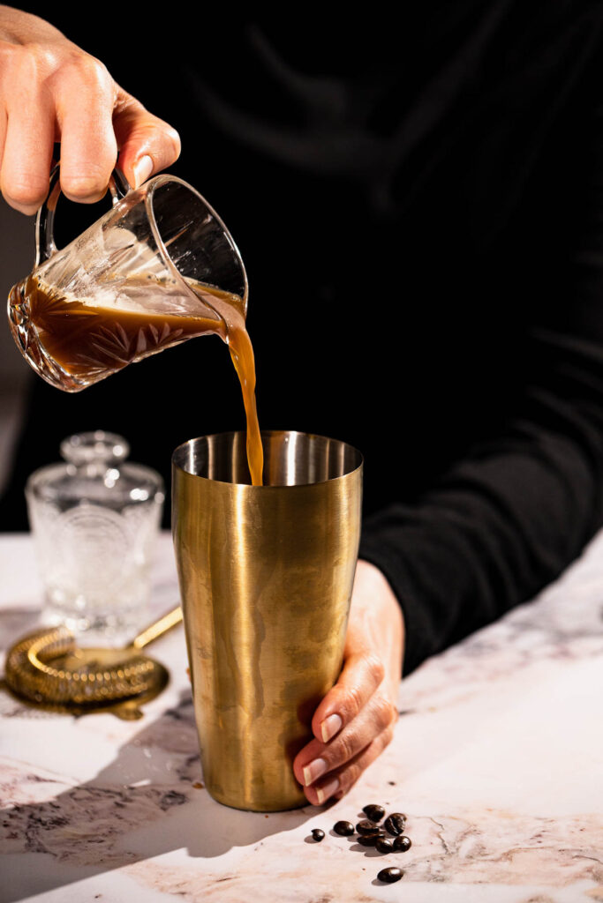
* **the spot at <236, 613> range from camera (centimetres):** 64.5
* **straight-line distance the glass pitcher located at <127, 284> to the gold cocktail shaker located at <262, 600> (centimetres):** 15.6
* **the gold cocktail shaker located at <262, 600> camera depth (centimetres):** 64.1
* **depth reading for the glass pitcher located at <127, 284> (centimetres):** 66.3
* **camera-to-spot at <284, 682> distance (centimetres):** 65.7
* **true distance the spot at <236, 613> to the spot at <254, 772> (centimetres):** 7.8
* **the spot at <254, 772> depth from viewpoint (centimetres):** 66.5
